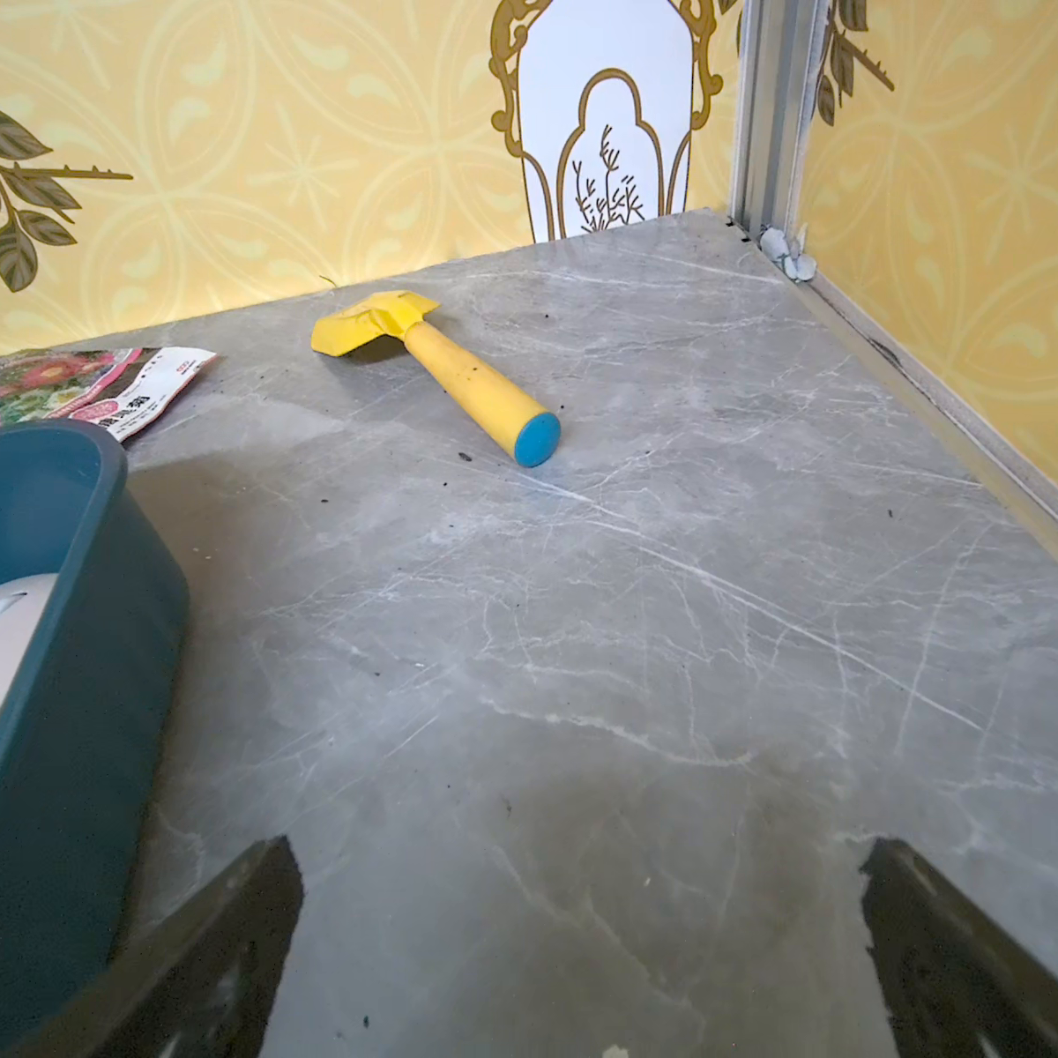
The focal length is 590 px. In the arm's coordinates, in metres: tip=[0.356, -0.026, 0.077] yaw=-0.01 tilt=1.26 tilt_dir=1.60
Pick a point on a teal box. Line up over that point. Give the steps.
Teal box: at (96, 586)
Going straight down, the gripper lands at: (590, 974)
Gap right in the image ~ -0.133 m
Gap up in the image ~ 0.075 m
Image right, in the arm's axes = (cos(yaw), sin(yaw)) = (cos(-0.01), sin(-0.01)) = (1.000, -0.010)
Image up, in the arm's axes = (-sin(yaw), cos(yaw)) = (0.010, 1.000)
Move = gap right * image right + gap up * image up = -0.133 * (1.000, -0.010) + 0.075 * (0.010, 1.000) = (-0.132, 0.076) m
Target = tip + move = (0.356, -0.026) + (-0.132, 0.076) = (0.224, 0.050) m
Length of the move = sqrt((-0.132)**2 + 0.076**2) = 0.152 m
Lined up to begin with (within 0.02 m)? 0.152 >= 0.02, so no
